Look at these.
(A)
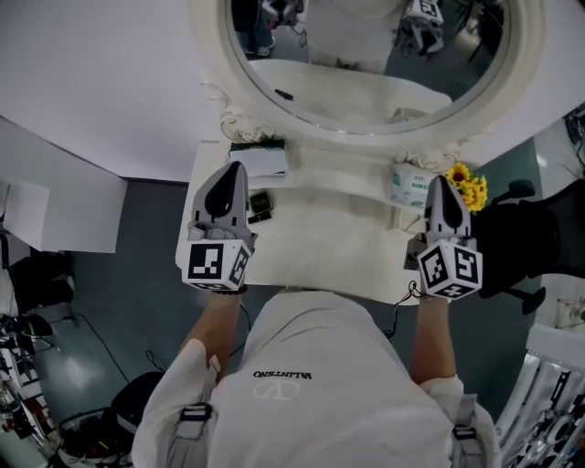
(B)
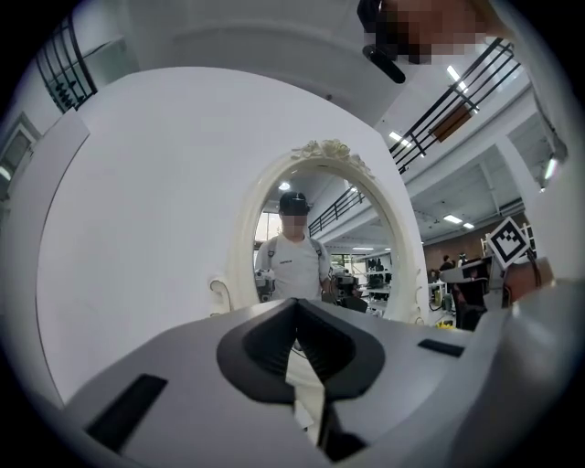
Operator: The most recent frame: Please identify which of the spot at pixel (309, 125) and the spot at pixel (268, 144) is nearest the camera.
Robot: Pretty sure it's the spot at pixel (268, 144).
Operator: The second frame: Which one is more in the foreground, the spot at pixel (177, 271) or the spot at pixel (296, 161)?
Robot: The closer one is the spot at pixel (177, 271).
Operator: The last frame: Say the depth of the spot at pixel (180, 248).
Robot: It's about 239 mm away.
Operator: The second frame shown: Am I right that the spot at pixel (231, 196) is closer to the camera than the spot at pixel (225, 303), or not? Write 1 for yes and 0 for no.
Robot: 0
